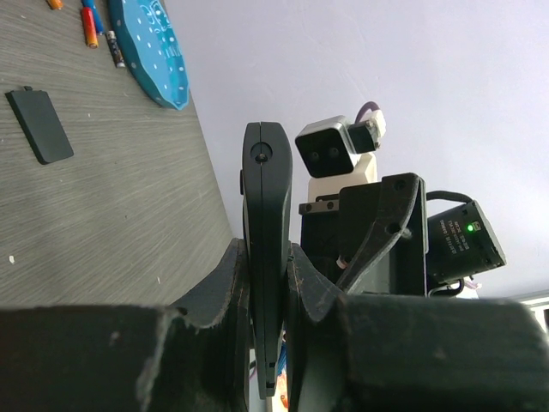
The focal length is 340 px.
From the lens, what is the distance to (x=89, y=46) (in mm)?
362

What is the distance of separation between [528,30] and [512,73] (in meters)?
0.08

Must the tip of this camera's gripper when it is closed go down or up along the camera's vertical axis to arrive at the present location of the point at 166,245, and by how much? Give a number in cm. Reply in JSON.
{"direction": "down", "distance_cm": 3.0}

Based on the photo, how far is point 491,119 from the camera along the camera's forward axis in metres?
0.70

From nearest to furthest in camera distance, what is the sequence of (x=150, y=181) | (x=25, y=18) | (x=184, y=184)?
1. (x=25, y=18)
2. (x=150, y=181)
3. (x=184, y=184)

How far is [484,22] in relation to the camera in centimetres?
66.1

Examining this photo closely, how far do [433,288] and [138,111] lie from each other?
1.325 ft

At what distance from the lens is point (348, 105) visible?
0.72 m

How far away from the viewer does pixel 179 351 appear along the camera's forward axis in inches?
1.52

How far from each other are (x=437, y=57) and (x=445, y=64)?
2.3 cm

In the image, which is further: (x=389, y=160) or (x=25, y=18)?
(x=389, y=160)

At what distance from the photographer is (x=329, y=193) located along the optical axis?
0.893 ft

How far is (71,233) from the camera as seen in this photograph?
0.905 ft

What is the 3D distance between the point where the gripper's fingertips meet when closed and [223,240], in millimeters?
534

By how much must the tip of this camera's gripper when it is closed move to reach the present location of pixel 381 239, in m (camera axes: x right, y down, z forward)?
(0.063, -0.001, 0.039)

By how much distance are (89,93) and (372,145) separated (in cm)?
28.9

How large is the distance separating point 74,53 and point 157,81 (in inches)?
7.02

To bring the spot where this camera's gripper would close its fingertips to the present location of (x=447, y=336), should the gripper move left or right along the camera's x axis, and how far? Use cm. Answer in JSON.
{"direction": "right", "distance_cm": 2.0}

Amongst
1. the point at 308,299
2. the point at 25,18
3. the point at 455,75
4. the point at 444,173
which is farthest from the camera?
the point at 444,173

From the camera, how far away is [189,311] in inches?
2.87

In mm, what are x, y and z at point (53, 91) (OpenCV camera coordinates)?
(-195, -102, 293)

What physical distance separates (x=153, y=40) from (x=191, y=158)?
195 millimetres

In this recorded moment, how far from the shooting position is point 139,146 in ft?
1.39

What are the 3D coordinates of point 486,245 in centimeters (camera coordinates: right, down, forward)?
(15.7, 2.8, 24.8)

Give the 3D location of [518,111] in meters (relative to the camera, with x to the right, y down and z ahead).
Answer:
(0.506, -0.201, 0.693)

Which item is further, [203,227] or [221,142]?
[221,142]

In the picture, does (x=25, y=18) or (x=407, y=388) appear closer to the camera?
(x=407, y=388)
